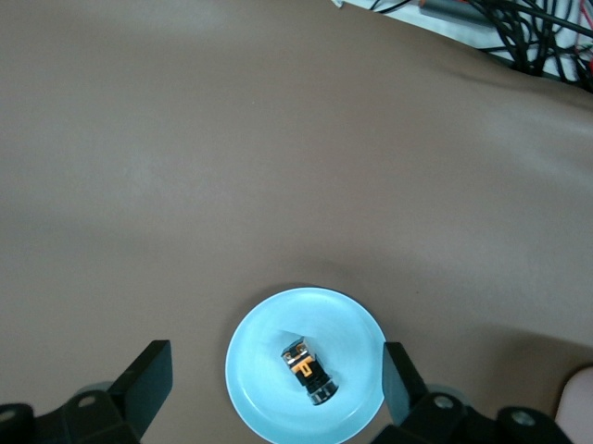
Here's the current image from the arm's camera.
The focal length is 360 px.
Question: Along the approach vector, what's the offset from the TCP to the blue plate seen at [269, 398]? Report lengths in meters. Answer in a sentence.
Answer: The fingertips would draw level with the blue plate seen at [269, 398] after a forward move of 0.238 m.

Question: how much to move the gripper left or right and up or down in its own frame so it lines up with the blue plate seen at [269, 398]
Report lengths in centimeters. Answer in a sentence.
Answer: In the gripper frame, pointing the fingers straight at the blue plate seen at [269, 398] calls for a shift of 2.5 cm to the left and 16.0 cm down.

